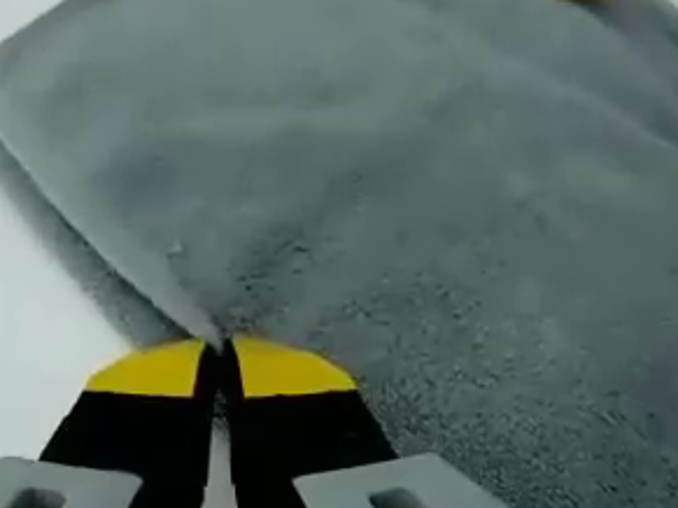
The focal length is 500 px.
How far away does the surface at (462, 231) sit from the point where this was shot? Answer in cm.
It's roughly 15.2 centimetres from the lens.

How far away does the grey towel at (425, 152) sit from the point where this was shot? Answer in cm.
It's roughly 16.6 centimetres from the lens.

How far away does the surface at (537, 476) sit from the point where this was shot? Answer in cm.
It's roughly 11.8 centimetres from the lens.

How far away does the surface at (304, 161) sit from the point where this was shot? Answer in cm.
It's roughly 15.5 centimetres from the lens.

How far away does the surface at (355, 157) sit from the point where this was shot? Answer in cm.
It's roughly 16.0 centimetres from the lens.

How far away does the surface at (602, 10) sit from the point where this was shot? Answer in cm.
It's roughly 23.8 centimetres from the lens.

